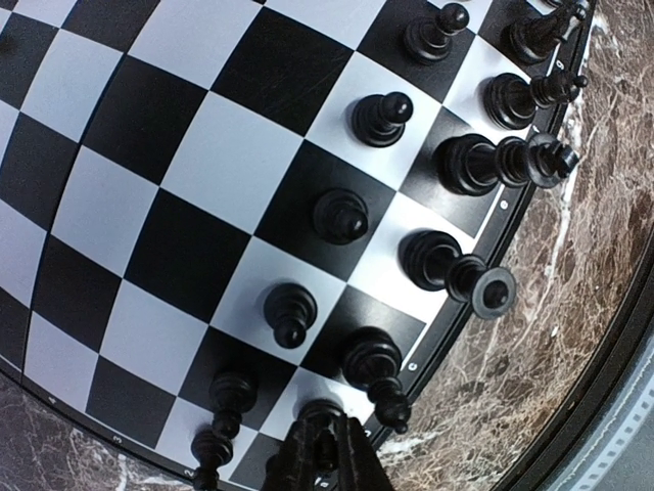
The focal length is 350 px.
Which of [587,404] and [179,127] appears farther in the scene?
[587,404]

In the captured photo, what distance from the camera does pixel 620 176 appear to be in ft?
0.42

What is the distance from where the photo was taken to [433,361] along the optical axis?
11.3 cm

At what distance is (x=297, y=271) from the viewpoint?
0.339ft

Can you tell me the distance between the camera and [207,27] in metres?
0.09

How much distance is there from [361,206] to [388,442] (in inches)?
4.32

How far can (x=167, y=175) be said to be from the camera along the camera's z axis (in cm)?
9.5

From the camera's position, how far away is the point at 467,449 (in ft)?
0.48

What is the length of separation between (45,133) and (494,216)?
5.99 inches

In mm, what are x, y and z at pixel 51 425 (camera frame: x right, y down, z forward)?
(-132, 88, 123)

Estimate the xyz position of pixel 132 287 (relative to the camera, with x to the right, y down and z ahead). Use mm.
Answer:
(-58, 13, 100)

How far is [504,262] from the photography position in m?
0.13

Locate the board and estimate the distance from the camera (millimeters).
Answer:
(174, 153), 94 millimeters

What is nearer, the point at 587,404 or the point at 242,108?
the point at 242,108

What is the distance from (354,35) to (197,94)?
0.163 feet

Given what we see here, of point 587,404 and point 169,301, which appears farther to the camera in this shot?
point 587,404

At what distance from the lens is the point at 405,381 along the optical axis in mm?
114
